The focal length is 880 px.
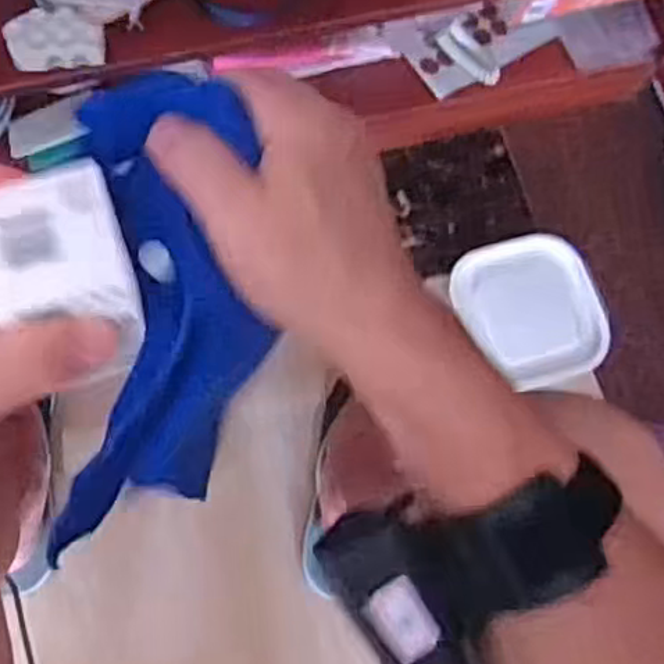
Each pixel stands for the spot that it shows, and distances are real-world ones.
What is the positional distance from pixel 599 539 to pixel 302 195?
0.151m

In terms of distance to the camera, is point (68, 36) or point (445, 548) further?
point (68, 36)

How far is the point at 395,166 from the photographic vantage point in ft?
3.086

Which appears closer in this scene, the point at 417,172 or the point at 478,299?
the point at 478,299

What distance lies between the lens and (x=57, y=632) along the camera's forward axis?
0.800m

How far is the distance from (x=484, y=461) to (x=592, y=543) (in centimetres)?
4.3

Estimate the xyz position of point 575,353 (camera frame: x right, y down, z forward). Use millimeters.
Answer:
(225, 16, 870)

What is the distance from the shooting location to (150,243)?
32.2 cm

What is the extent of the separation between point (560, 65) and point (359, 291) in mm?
655

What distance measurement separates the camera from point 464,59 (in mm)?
864

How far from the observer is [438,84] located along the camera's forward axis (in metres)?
0.880

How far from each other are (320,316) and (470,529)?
89 mm

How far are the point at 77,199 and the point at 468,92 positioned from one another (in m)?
0.643

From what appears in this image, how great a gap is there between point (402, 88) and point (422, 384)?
628 mm

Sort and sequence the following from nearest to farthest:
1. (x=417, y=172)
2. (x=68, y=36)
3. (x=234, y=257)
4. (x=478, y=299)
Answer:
(x=234, y=257)
(x=68, y=36)
(x=478, y=299)
(x=417, y=172)

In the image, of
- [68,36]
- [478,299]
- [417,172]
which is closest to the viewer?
[68,36]

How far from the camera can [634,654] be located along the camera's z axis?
1.006ft

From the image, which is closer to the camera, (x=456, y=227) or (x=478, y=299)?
(x=478, y=299)

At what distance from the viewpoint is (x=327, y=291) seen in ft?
1.028

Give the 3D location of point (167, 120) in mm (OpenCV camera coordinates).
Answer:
(-65, -84, 338)

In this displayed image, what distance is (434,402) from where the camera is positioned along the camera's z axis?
31.5cm

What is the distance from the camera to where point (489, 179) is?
3.104ft

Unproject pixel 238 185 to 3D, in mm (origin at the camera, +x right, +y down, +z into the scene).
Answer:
(-34, -54, 316)
